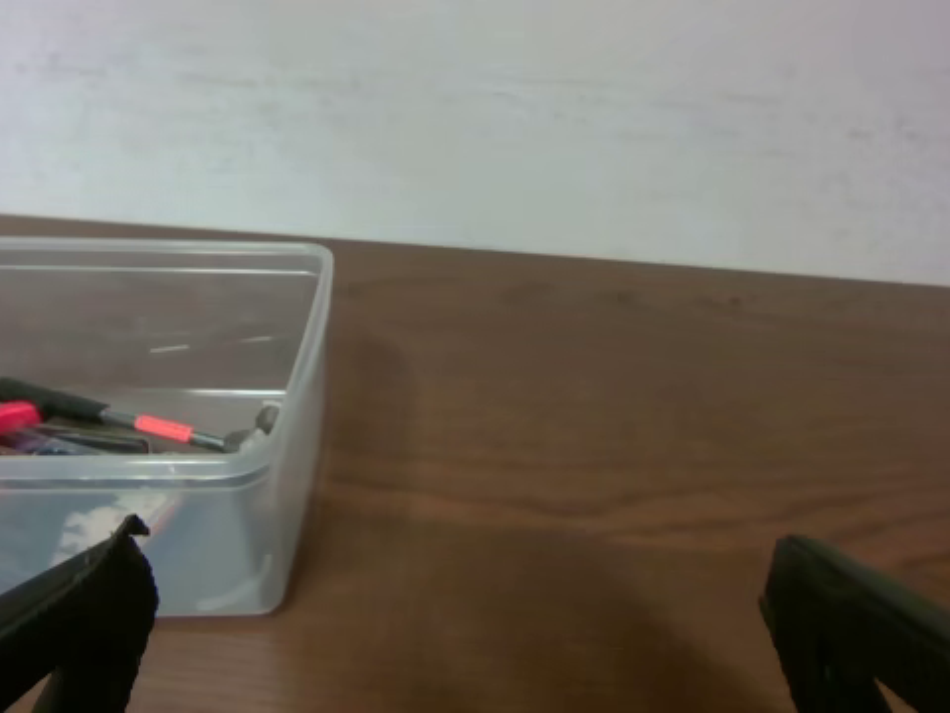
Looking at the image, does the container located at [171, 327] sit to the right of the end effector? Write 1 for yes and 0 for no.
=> 0
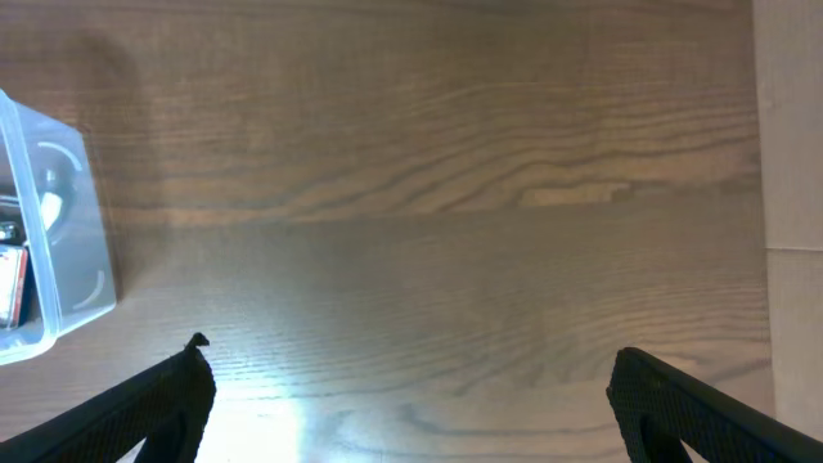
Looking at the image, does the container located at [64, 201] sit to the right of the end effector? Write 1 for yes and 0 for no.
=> 0
